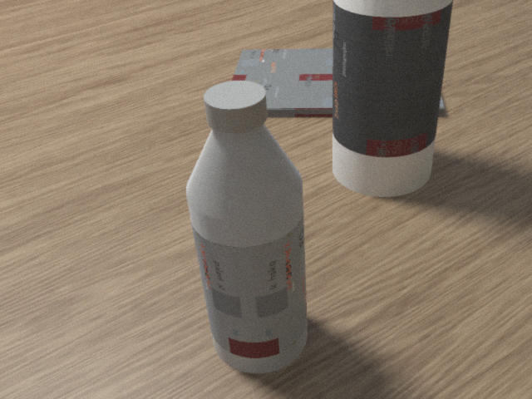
How far into the scene is the spot at pixel x=218, y=284, counting from the camera?
1. 322 millimeters 2. 224 millimeters
Answer: 1
Guess how far the bottle @ x=248, y=233 is from the lens.
1. 162 millimeters 2. 293 millimeters 3. 89 millimeters 4. 532 millimeters
Answer: 2
What is the depth value of the spot at pixel x=316, y=286?
1. 75 millimeters 2. 133 millimeters 3. 235 millimeters 4. 417 millimeters
Answer: 4
For this image, is the spot at pixel x=291, y=131 less than 200 millimeters away from the camera?
1. Yes 2. No
Answer: 2
